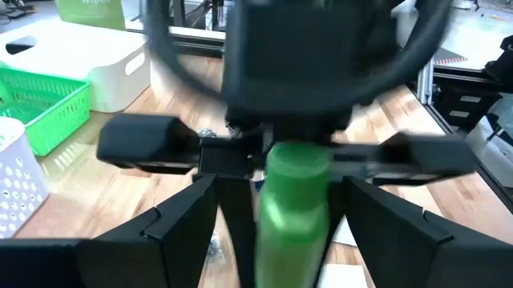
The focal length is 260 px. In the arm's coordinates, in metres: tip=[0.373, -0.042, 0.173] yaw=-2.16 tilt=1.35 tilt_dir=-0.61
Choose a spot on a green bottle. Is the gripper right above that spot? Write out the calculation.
Green bottle: pixel (292, 222)
Going straight down, the gripper lands at: (282, 191)
Gap right in the picture ≈ 0.002 m
Gap up in the picture ≈ -0.021 m
Picture right, in the arm's axes = (cos(yaw), sin(yaw)) = (cos(-2.16), sin(-2.16)) = (-0.556, -0.831)
Picture up, in the arm's axes = (-sin(yaw), cos(yaw)) = (0.831, -0.556)
Move = gap right * picture right + gap up * picture up = 0.002 * (-0.556, -0.831) + (-0.021) * (0.831, -0.556) = (-0.019, 0.010) m
Target = tip + move = (0.373, -0.042) + (-0.019, 0.010) = (0.354, -0.032) m
Length of the move = sqrt((-0.019)^2 + 0.010^2) = 0.021 m
Lined up (within 0.02 m)? 0.021 >= 0.02, so no
